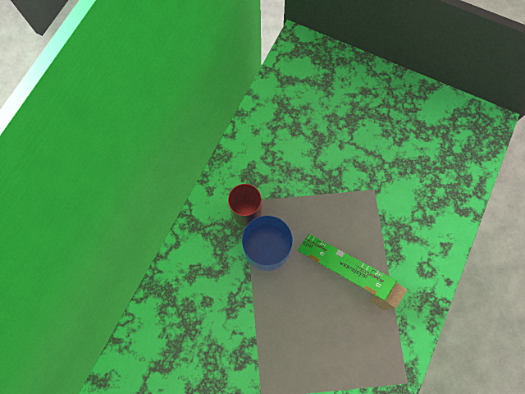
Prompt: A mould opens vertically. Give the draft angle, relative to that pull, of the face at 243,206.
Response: 90 degrees

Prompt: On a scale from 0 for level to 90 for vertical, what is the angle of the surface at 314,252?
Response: 27 degrees

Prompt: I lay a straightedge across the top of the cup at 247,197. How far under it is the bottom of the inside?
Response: 10.9cm

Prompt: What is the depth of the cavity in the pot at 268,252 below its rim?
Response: 8.4cm

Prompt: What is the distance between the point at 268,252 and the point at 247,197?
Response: 14.2cm

